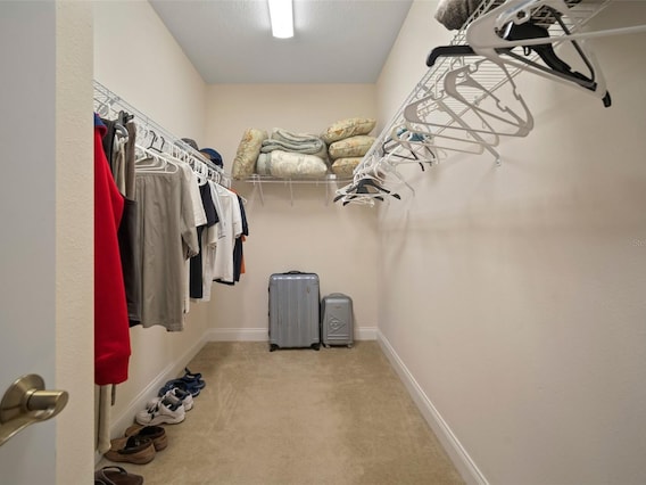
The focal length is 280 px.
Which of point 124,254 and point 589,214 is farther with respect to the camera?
point 124,254

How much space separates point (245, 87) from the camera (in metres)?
2.99

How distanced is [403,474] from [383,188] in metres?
1.76

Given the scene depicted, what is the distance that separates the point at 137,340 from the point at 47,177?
164 centimetres

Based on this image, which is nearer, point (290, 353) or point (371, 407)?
point (371, 407)

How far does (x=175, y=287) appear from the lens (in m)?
1.36

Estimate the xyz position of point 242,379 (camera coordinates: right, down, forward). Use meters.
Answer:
(-0.64, 1.07, 2.20)

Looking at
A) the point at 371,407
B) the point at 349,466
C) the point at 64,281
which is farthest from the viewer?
the point at 371,407

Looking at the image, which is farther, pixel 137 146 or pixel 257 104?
pixel 257 104

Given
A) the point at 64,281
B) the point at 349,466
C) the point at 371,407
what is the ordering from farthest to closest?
the point at 371,407 > the point at 349,466 > the point at 64,281

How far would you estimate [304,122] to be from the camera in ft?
9.98

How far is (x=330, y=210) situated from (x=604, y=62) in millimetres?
2402

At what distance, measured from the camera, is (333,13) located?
208 centimetres

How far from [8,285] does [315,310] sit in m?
2.54

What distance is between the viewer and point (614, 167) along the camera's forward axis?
2.40 ft

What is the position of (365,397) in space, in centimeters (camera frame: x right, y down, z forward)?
(29, 108, 199)

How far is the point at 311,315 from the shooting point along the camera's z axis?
2.81 m

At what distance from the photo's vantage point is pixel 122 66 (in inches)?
62.4

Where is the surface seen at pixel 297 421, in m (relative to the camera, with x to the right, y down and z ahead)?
(-0.16, 1.08, 1.71)

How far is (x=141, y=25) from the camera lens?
1.80 m

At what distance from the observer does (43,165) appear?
1.38 feet

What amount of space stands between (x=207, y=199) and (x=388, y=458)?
172 centimetres

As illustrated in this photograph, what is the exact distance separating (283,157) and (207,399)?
6.72 ft
